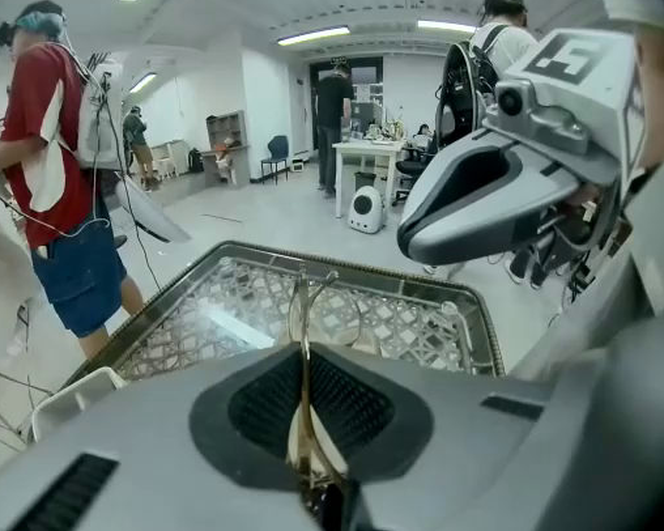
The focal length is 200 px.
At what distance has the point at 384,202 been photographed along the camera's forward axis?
70.13 inches

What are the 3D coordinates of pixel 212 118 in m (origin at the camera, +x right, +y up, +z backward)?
(-2.035, 2.592, -2.480)

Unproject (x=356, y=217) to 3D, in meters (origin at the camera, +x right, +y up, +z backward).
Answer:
(0.229, 0.437, -1.784)

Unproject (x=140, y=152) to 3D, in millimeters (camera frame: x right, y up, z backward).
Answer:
(-3331, 1969, -2123)

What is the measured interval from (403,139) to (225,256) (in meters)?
3.132

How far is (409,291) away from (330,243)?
136.3 centimetres

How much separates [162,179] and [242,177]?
1.778 m

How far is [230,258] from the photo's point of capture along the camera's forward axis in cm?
42.4

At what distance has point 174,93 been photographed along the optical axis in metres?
2.245

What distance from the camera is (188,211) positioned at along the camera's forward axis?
7.390ft

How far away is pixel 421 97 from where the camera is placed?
3350 mm

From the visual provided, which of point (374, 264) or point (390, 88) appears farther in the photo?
point (390, 88)

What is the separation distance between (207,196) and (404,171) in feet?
9.781

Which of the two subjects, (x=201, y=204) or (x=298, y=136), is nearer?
(x=201, y=204)

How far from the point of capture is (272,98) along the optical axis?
2770 mm

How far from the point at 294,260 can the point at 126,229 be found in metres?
3.104

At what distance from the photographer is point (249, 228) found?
6.239ft

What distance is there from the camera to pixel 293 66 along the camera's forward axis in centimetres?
290.6

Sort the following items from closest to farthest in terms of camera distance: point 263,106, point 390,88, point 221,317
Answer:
1. point 221,317
2. point 263,106
3. point 390,88

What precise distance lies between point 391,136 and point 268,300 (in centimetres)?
299.3

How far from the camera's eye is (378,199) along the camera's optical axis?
5.434ft

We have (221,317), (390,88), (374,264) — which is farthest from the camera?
(390,88)

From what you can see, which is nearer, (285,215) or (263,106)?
(285,215)
